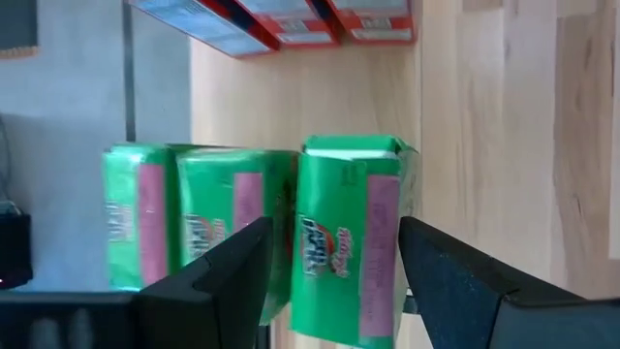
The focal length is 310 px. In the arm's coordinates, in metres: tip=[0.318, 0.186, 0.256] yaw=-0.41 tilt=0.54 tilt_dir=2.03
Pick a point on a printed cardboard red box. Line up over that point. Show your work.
Printed cardboard red box: pixel (214, 19)
Spot straight below the gripper: (340, 231)
Gap right in the picture ≈ -0.095 m
Gap up in the picture ≈ 0.113 m
Picture right, in the arm's axes = (cos(yaw), sin(yaw)) = (cos(-0.41), sin(-0.41)) = (0.917, -0.399)
Picture up, in the arm's axes = (-sin(yaw), cos(yaw)) = (0.399, 0.917)
Move = gap right * picture right + gap up * picture up = -0.095 * (0.917, -0.399) + 0.113 * (0.399, 0.917) = (-0.042, 0.142) m
New position = tip + move = (0.318, 0.186) + (-0.042, 0.142) = (0.276, 0.328) m
Distance to move = sqrt((-0.042)^2 + 0.142^2) = 0.148 m
Lined up before moving (within 0.02 m)? 0.148 >= 0.02, so no
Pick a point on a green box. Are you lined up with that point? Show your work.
Green box: pixel (237, 180)
Spot straight below the gripper: (340, 231)
Gap right in the picture ≈ -0.040 m
Gap up in the picture ≈ 0.017 m
Picture right, in the arm's axes = (cos(yaw), sin(yaw)) = (cos(-0.41), sin(-0.41)) = (0.917, -0.399)
Picture up, in the arm's axes = (-sin(yaw), cos(yaw)) = (0.399, 0.917)
Move = gap right * picture right + gap up * picture up = -0.040 * (0.917, -0.399) + 0.017 * (0.399, 0.917) = (-0.030, 0.032) m
New position = tip + move = (0.318, 0.186) + (-0.030, 0.032) = (0.288, 0.218) m
Distance to move = sqrt((-0.030)^2 + 0.032^2) = 0.044 m
Lined up (within 0.02 m)? 0.044 >= 0.02, so no
